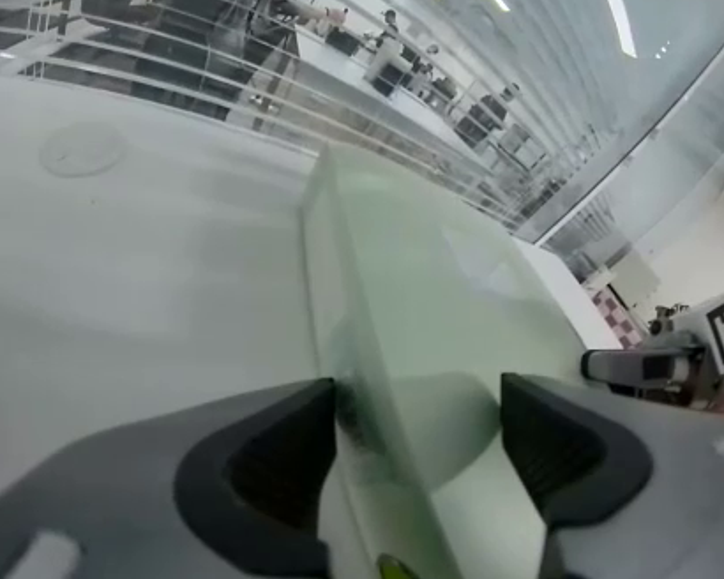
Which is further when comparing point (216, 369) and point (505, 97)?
point (505, 97)

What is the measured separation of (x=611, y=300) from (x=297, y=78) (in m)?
1.541

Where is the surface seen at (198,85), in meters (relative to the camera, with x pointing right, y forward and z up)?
(-0.168, 0.200, 0.186)

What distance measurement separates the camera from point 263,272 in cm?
17.8

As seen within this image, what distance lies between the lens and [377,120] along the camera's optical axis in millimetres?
279

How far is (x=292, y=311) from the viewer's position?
0.172 meters

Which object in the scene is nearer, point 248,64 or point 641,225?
point 248,64

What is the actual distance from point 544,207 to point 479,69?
1.311 ft

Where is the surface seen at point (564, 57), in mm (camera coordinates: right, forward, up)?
(266, 213, 318)

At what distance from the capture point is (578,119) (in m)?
0.305

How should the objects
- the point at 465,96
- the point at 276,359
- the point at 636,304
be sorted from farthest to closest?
the point at 636,304, the point at 465,96, the point at 276,359

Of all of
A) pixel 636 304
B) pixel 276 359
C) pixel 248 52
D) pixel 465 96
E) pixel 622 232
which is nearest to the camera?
pixel 276 359

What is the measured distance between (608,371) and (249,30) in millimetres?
429

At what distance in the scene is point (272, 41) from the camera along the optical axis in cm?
18.5

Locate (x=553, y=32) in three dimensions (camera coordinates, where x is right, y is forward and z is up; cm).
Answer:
(22.8, 18.5, 32.4)

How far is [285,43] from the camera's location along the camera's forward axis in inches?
7.43

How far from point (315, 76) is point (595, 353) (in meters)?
0.369

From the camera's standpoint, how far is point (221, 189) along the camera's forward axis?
198 millimetres

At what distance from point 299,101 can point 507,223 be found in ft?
1.594

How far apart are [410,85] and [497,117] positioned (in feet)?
0.482

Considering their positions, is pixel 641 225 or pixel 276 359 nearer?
pixel 276 359

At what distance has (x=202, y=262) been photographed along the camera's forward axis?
0.157 m

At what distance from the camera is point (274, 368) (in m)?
0.145
